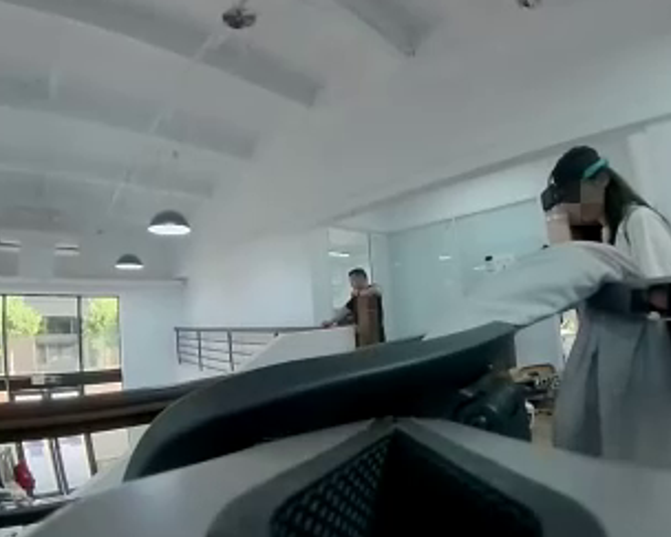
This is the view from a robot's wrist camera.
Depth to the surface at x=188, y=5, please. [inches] 97.7 in.
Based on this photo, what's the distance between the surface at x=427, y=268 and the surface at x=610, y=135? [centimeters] 346.3 cm.
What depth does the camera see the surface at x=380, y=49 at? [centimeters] 307.1 cm.
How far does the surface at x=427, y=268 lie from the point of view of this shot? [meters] 5.029 m.
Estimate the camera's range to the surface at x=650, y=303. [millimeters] 184 mm.
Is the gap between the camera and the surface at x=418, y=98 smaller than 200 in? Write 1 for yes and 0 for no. 1
